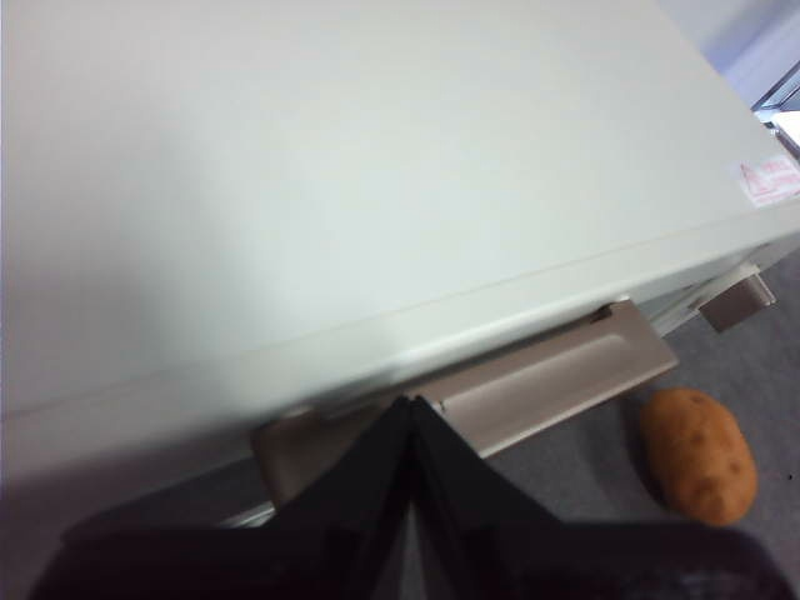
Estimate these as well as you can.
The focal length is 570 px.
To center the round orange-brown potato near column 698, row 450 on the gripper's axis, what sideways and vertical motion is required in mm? right 182, then down 144
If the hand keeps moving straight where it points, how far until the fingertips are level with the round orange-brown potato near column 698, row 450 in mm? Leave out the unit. 200
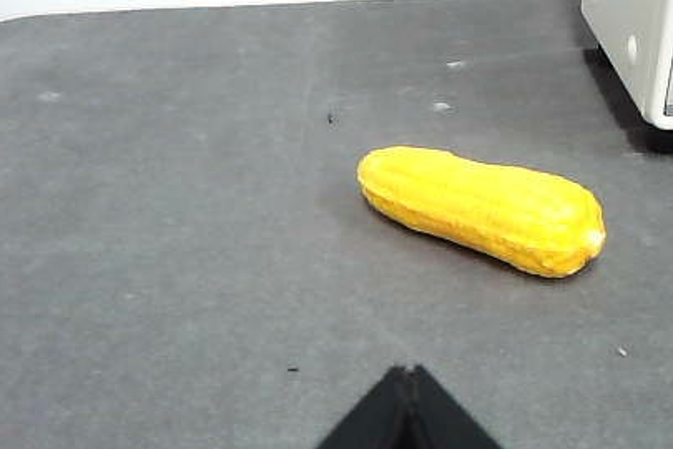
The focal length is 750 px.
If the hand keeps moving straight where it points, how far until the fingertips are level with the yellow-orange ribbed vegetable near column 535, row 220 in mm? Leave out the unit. 204
